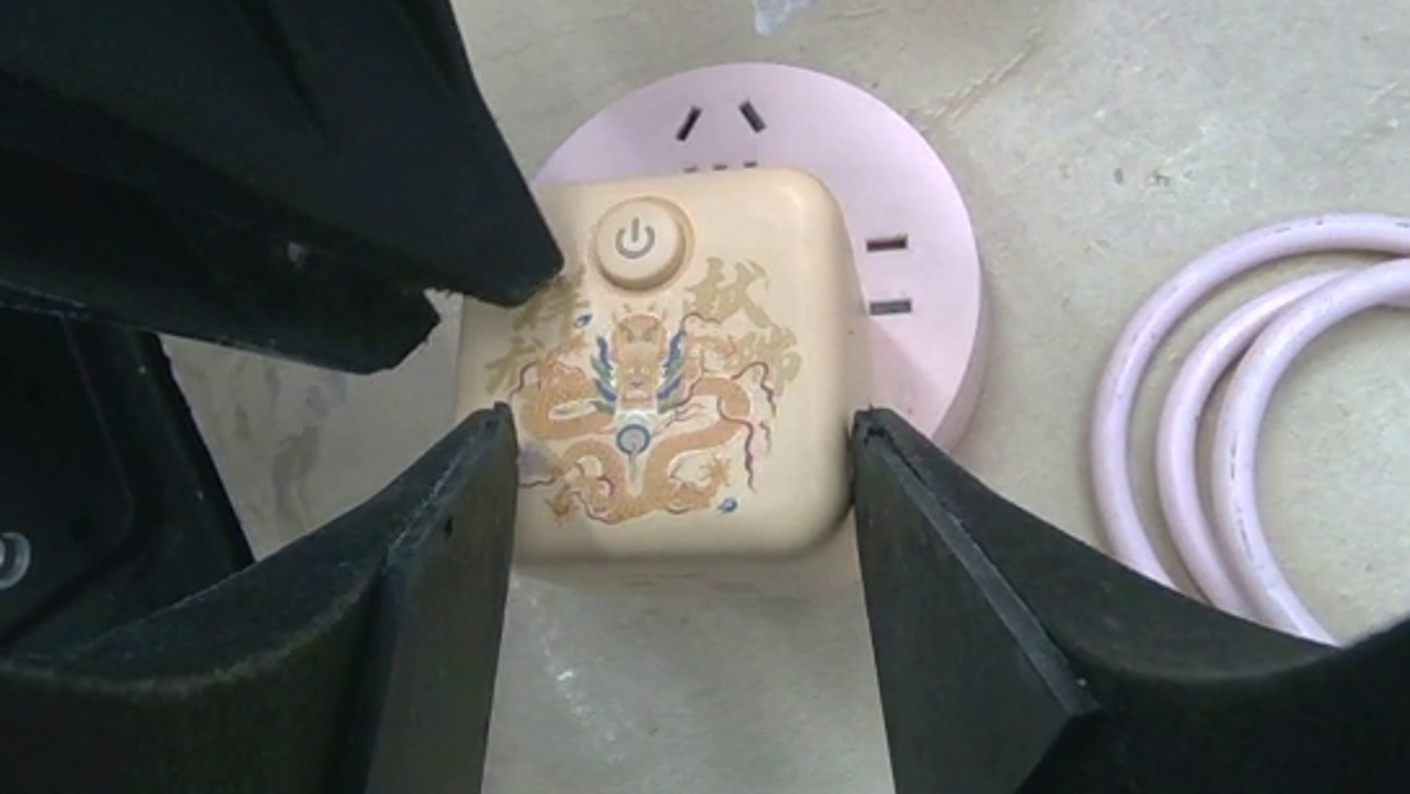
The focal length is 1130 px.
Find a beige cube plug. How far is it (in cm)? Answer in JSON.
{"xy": [676, 368], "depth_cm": 15.4}
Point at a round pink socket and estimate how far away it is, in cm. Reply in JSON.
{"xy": [723, 117], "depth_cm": 23.5}
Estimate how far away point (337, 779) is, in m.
0.074
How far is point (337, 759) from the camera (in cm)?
7.4
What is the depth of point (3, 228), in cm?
13.4
